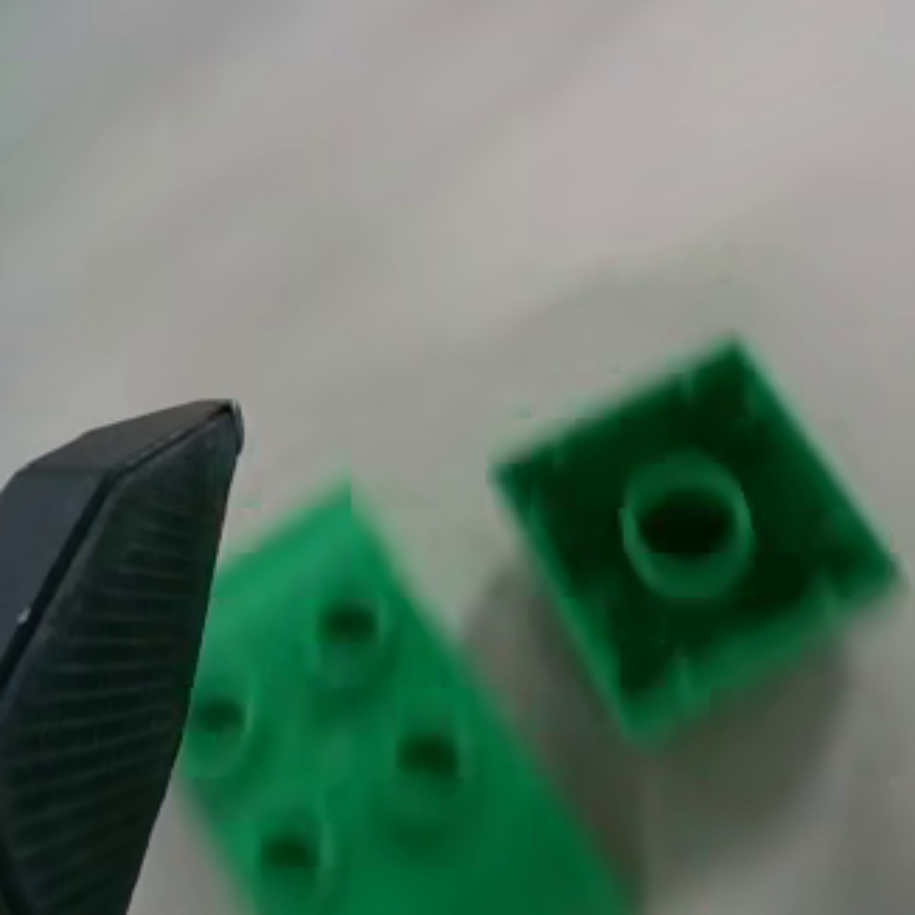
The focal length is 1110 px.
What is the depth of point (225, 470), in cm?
9.9
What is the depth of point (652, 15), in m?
0.172
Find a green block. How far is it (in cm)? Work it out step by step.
Pixel: (413, 871)
Edge pixels: (236, 880), (491, 705)
Span in the image = sqrt((491 - 236)^2 + (880 - 705)^2) = 309 px
Actual span ≈ 3.1 cm
Depth = focal length * actual span / span in the image = 1110 * 3.1 / 309 = 11.1 cm
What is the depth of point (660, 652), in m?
0.113
